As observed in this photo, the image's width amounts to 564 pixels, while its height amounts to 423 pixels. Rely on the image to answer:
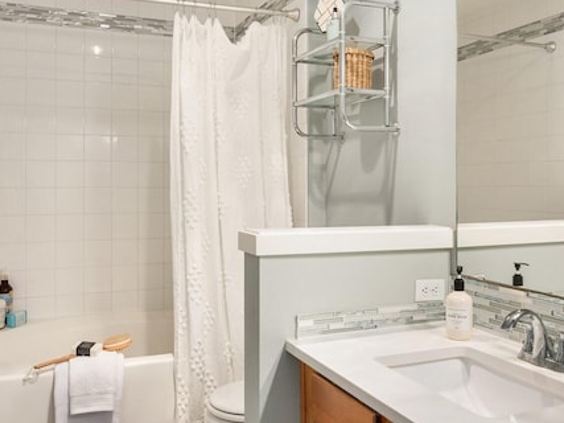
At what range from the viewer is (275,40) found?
2502 mm

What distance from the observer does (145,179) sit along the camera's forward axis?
3.43 m

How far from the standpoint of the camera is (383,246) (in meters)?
1.64

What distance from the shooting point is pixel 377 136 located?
214 cm

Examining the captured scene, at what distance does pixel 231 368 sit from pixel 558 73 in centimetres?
179

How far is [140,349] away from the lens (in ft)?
10.9

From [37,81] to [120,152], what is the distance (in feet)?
2.06

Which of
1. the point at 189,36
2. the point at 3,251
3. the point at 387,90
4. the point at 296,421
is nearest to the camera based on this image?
the point at 296,421

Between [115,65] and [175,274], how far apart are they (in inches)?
63.4

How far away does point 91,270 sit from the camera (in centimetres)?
333

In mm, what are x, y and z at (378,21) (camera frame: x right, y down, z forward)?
(380, -748, 2091)

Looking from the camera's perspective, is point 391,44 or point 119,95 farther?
point 119,95

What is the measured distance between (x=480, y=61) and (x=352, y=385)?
40.5 inches

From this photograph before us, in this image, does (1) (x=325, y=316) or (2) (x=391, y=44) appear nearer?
(1) (x=325, y=316)

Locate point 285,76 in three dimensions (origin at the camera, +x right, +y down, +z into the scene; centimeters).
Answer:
(2, -65, 254)

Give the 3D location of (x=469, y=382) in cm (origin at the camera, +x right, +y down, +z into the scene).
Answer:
(50, 45, 145)

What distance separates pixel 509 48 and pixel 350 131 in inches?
35.0

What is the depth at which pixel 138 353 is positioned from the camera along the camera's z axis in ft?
10.8

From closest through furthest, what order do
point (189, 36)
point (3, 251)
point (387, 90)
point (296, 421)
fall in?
point (296, 421)
point (387, 90)
point (189, 36)
point (3, 251)

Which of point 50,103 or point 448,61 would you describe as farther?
point 50,103

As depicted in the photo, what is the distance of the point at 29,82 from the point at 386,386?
284 cm

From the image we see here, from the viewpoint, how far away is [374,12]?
6.94 feet

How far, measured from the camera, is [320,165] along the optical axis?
99.4 inches
